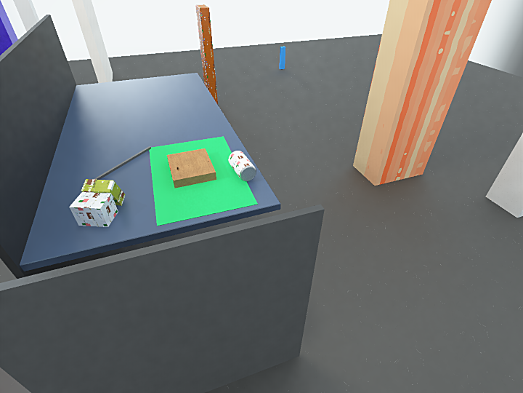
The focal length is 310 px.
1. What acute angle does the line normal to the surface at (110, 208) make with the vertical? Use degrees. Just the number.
90
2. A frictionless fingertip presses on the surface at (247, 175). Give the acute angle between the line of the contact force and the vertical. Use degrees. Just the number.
90
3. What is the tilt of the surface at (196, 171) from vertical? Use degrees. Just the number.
90
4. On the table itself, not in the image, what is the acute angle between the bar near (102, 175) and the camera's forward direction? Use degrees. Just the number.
29
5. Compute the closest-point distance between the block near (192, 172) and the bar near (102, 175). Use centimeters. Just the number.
13.8
